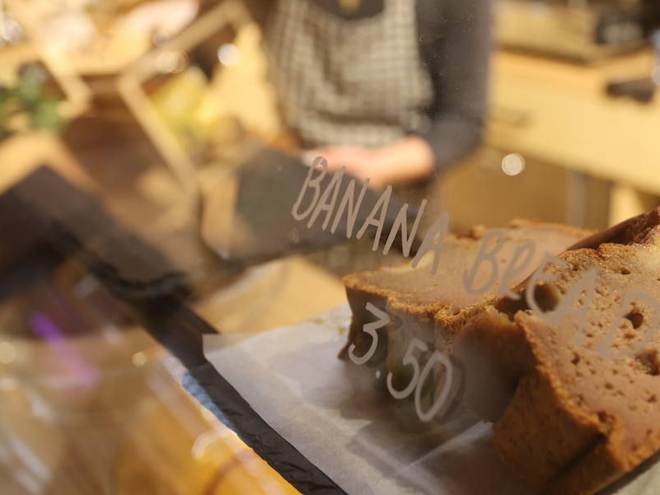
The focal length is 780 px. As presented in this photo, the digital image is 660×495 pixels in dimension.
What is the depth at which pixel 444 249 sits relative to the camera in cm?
44

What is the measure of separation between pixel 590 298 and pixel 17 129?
87cm

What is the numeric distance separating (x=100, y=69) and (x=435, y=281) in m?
0.77

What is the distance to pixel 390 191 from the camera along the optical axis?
0.49 metres

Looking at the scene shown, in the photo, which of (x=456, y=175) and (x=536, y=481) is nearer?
(x=536, y=481)

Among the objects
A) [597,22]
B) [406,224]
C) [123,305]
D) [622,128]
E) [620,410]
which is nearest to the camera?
[620,410]

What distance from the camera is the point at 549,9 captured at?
1.62 m

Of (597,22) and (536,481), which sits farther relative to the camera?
(597,22)

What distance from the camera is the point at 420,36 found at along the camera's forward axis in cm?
55

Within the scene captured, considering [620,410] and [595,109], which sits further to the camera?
[595,109]

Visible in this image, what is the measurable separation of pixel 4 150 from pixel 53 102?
0.29 feet

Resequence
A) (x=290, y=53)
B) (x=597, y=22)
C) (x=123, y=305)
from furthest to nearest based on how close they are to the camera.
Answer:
(x=597, y=22) → (x=290, y=53) → (x=123, y=305)

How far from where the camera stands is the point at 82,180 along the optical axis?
0.95 metres

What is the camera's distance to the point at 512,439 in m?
0.38

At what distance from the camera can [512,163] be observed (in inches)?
24.0

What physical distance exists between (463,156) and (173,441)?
44cm

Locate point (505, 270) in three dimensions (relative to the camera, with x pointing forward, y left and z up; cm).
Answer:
(40, -9, -1)

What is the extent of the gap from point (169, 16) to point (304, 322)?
694 mm

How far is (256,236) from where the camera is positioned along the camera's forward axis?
63cm

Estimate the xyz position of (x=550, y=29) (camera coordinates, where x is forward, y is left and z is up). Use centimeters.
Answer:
(158, -46, 46)

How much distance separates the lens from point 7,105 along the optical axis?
105 centimetres

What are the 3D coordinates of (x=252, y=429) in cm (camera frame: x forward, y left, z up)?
(47, 4, -11)

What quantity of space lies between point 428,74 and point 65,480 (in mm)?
537
